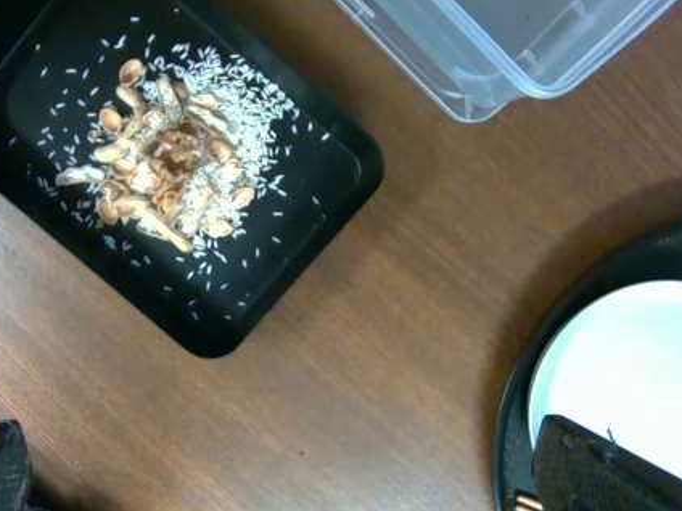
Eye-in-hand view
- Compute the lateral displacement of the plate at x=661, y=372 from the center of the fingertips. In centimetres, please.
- 27.3 centimetres to the right
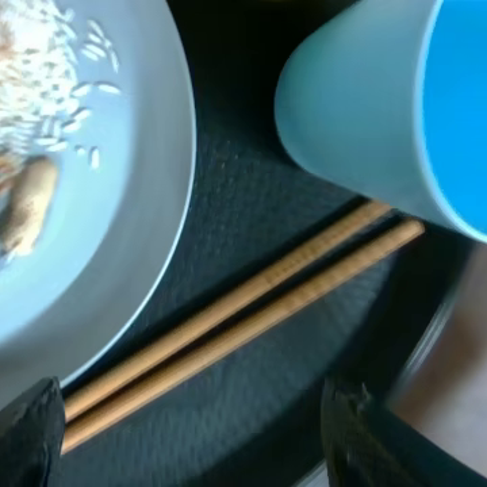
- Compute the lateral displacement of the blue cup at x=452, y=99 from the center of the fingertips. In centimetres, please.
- 8.4 centimetres to the right
